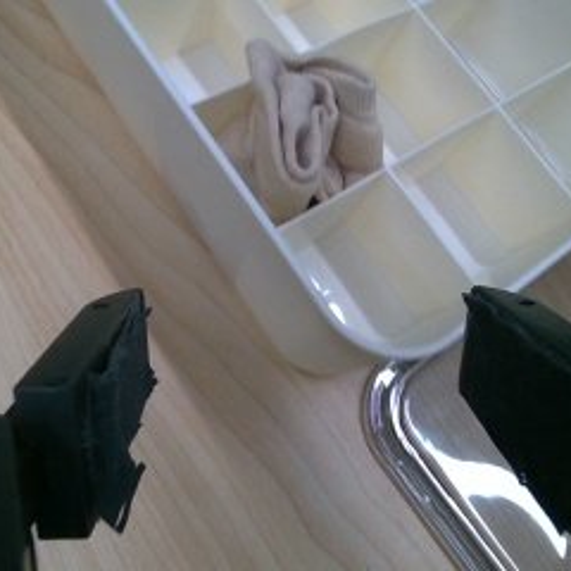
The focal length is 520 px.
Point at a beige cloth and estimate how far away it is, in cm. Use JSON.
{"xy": [300, 148], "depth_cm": 17.6}
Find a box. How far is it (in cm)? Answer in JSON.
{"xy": [550, 98], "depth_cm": 25.1}
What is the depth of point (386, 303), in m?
0.227
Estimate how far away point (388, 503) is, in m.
0.204
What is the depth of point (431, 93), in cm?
24.0
